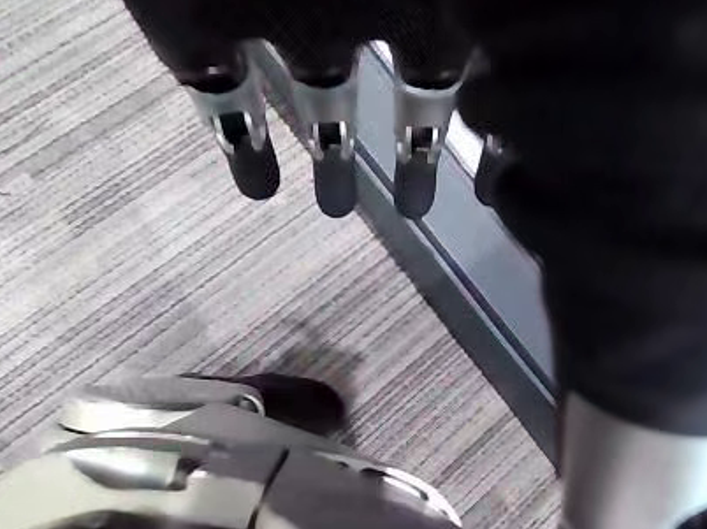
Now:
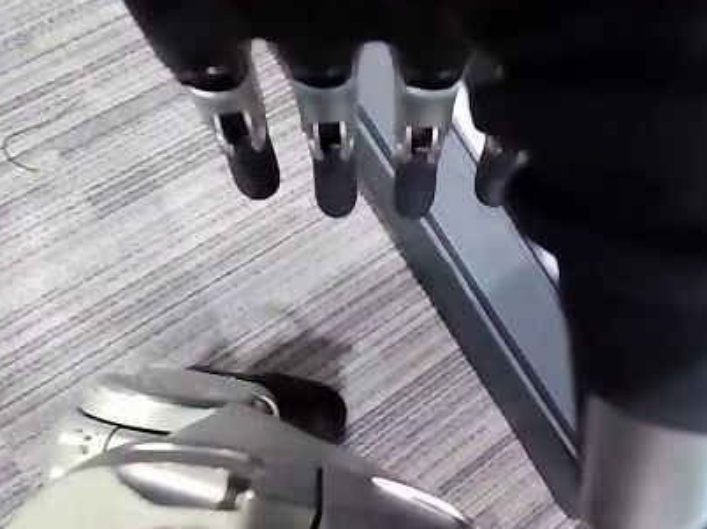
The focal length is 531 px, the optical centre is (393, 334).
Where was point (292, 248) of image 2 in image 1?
[272, 248]
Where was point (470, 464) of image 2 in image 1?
[470, 447]
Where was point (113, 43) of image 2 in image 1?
[73, 61]
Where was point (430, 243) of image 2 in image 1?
[406, 227]
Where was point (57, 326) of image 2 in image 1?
[44, 346]
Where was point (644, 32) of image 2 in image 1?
on the gripper
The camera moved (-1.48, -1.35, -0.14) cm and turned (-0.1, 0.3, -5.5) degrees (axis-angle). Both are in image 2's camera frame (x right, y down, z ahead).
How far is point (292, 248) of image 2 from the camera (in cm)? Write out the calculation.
In image 1: (272, 248)
Lens distortion: small
Without the rotation = (272, 248) rotated by (0.1, -0.3, 5.5) degrees = (278, 236)
Parallax in x = 278 - 292 = -14 px
Pixels from centre = 278 - 393 = -115 px
Depth = (focal length * move right - pixels from centre * move ahead) / parallax = (531 * (-1.48) - (-115) * (-0.14)) / (-14) = (-785.88 - 16.1) / (-14) = -801.98 / (-14) = 57.3 cm
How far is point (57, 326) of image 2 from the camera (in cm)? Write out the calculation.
In image 1: (44, 346)
Lens distortion: small
Without the rotation = (44, 346) rotated by (0.1, -0.3, 5.5) degrees = (41, 311)
Parallax in x = 41 - 57 = -16 px
Pixels from centre = 41 - 393 = -352 px
Depth = (focal length * move right - pixels from centre * move ahead) / parallax = (531 * (-1.48) - (-352) * (-0.14)) / (-16) = (-785.88 - 49.28) / (-16) = -835.16 / (-16) = 52.2 cm
